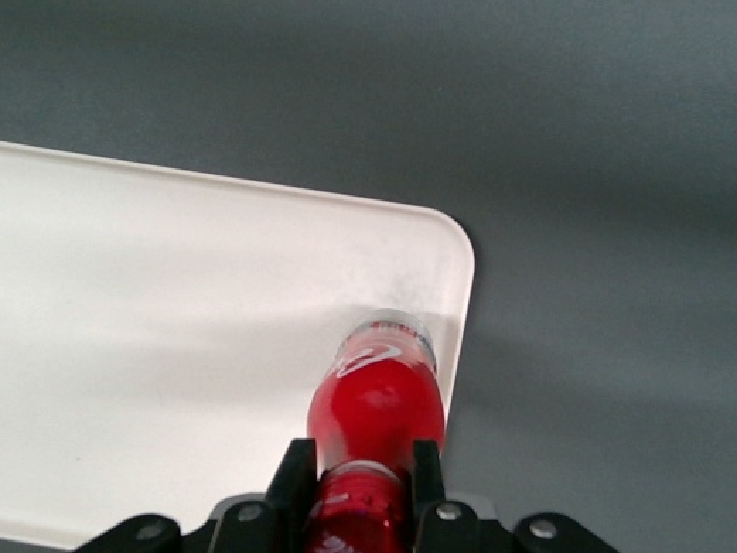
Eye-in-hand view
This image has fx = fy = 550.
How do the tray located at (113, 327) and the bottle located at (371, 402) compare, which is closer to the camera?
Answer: Going with the bottle.
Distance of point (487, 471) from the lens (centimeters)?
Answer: The depth is 35.7 cm.
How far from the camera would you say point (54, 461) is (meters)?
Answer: About 0.381 m from the camera.
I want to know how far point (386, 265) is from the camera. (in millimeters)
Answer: About 344 mm from the camera.
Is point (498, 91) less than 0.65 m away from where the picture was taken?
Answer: yes
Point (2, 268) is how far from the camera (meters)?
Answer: 0.367 m from the camera.
